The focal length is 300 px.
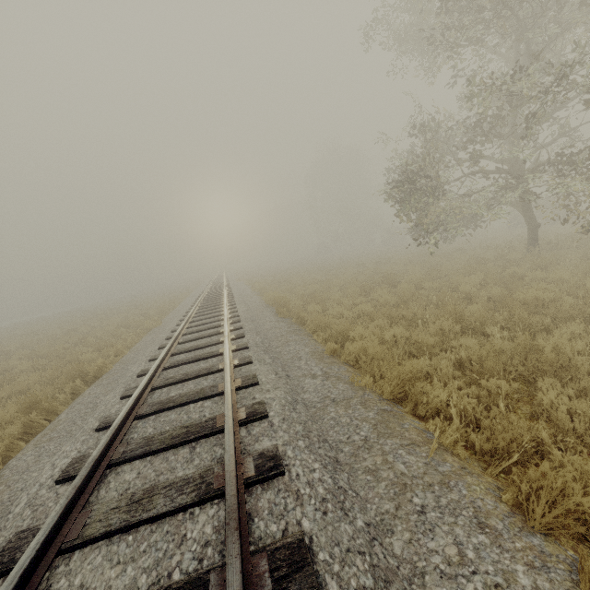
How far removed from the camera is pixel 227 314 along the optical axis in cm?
1158

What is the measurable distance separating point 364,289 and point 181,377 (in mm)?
8701

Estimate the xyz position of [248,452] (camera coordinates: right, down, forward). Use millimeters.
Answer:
(-517, 1744, 3273)

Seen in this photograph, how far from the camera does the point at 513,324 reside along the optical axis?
604 cm

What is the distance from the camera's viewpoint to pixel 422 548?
6.86ft

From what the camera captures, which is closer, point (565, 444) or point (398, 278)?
point (565, 444)

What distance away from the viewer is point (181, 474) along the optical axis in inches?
123

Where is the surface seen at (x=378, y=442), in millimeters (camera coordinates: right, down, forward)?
(916, 1624, 3238)

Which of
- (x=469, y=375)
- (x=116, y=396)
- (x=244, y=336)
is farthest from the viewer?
(x=244, y=336)

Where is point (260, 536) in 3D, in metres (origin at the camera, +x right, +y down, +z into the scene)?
(-0.27, 1.85, 2.27)

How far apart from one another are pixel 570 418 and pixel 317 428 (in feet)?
9.24

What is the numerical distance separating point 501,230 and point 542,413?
31.9m

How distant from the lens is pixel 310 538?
2.17 m

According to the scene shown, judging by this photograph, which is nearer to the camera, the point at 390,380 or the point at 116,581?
the point at 116,581

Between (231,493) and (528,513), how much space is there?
2430 millimetres

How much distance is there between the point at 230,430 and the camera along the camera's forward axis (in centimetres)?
335

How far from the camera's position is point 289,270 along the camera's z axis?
100 feet

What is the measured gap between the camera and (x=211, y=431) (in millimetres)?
3715

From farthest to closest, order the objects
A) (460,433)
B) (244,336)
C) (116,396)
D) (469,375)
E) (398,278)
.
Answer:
(398,278)
(244,336)
(116,396)
(469,375)
(460,433)

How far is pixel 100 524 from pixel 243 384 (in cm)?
251

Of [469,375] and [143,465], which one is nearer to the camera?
[143,465]

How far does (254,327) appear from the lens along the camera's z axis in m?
9.16

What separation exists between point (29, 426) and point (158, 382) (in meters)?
2.59
